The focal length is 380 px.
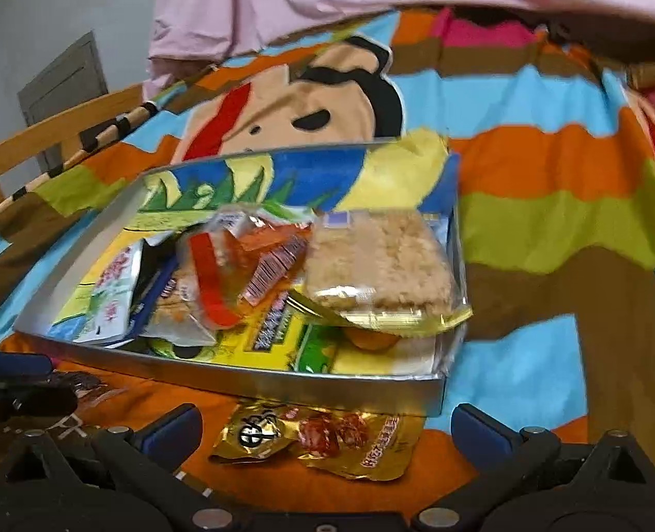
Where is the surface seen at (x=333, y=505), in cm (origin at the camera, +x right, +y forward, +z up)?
(0.2, 13.6, -9.7)

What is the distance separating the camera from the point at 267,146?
0.412m

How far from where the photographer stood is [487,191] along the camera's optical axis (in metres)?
0.289

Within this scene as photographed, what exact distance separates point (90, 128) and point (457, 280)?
77.2 centimetres

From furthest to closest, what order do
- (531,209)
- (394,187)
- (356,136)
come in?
1. (356,136)
2. (394,187)
3. (531,209)

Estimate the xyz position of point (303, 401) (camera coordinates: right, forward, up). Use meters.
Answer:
(-0.012, 0.184, -0.067)

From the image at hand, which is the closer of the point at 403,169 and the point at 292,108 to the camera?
the point at 403,169

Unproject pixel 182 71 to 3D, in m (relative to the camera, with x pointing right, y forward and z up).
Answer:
(-0.300, 0.701, 0.419)

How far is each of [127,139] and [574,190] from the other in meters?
0.568

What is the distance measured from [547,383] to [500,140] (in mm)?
244

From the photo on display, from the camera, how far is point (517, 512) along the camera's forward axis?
49mm

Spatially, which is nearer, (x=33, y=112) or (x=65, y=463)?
(x=65, y=463)

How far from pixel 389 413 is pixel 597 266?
0.154m

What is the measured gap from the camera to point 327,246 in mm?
217

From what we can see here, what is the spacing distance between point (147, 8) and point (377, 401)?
1.375 meters

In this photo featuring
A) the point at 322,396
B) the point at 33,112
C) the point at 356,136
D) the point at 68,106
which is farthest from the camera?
the point at 33,112

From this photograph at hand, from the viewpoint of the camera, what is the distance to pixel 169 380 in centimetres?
20.8

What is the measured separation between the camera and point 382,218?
0.238 meters

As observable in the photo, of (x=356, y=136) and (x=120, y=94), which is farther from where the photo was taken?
(x=120, y=94)

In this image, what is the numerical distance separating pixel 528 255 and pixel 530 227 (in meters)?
0.029

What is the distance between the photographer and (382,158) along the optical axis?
343 millimetres

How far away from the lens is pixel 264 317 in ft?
0.750

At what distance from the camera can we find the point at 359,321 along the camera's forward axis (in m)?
0.173
